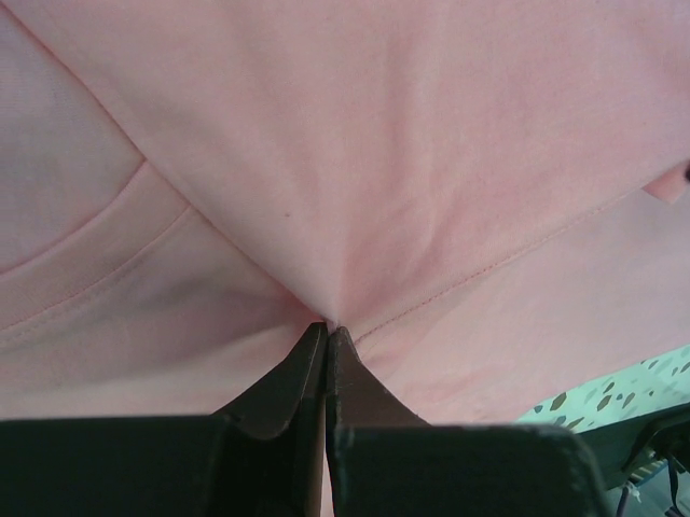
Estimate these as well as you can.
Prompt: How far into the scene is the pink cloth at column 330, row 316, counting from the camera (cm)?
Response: 15.0 cm.

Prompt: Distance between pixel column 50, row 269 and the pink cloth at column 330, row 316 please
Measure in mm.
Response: 85 mm.

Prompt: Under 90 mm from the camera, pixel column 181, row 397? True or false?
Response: False.

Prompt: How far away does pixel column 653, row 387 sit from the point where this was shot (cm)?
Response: 37.6 cm.

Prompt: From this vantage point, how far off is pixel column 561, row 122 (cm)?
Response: 14.4 cm.

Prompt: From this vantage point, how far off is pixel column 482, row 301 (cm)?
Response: 20.1 cm.

